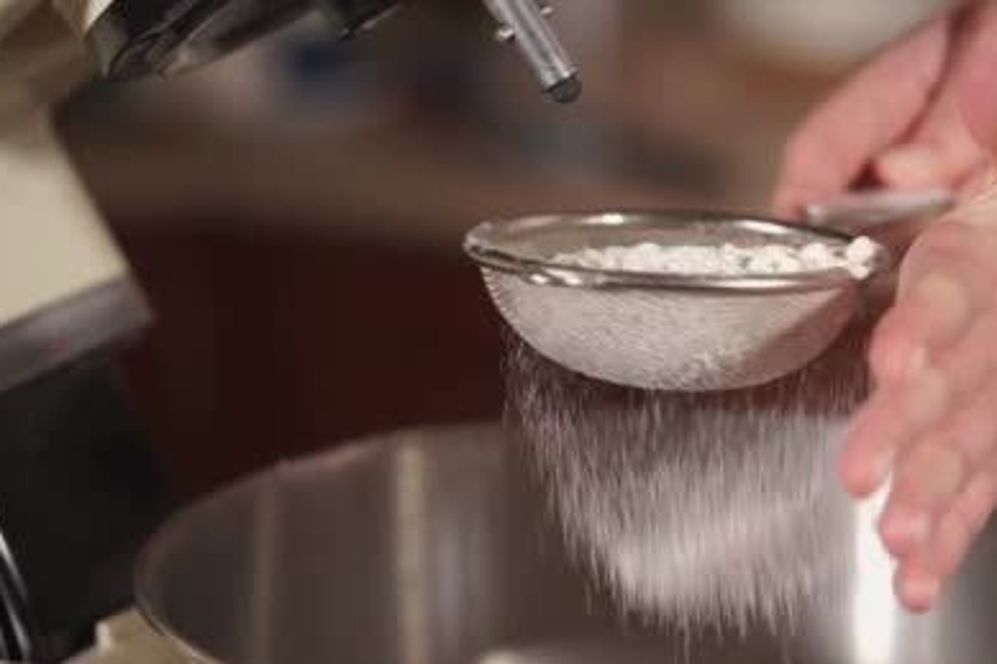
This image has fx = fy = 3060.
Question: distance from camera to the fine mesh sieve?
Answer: 33.2 inches

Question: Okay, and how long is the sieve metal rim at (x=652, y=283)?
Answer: 4.6 inches

